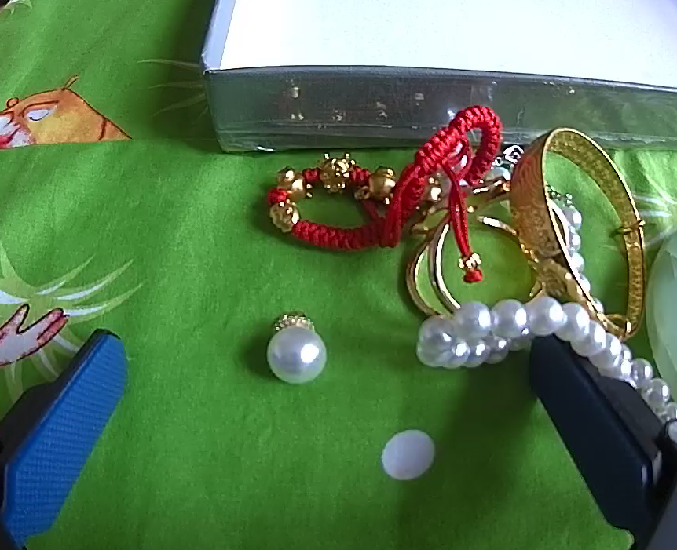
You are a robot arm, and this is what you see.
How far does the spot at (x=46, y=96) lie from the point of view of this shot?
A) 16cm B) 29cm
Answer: A) 16cm
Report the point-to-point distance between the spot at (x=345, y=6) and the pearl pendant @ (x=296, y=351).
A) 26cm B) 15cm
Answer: B) 15cm
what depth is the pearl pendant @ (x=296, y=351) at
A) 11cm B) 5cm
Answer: A) 11cm
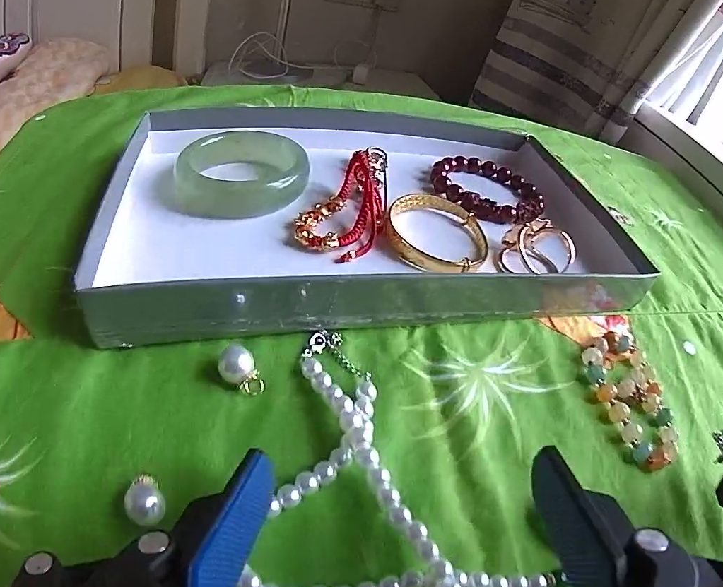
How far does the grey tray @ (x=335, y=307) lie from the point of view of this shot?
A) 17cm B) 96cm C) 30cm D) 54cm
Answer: A) 17cm
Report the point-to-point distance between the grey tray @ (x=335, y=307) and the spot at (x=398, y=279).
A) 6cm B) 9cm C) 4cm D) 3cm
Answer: D) 3cm
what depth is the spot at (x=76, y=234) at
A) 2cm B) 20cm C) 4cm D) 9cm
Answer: B) 20cm
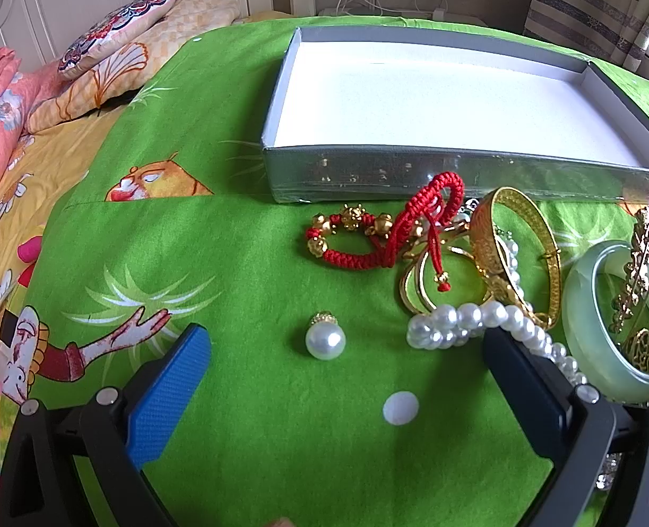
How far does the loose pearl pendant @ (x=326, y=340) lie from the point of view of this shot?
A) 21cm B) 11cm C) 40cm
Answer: B) 11cm
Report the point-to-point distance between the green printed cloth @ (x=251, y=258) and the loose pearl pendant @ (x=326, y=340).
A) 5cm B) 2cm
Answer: A) 5cm
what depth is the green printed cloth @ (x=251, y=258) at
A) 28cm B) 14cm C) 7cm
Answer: B) 14cm
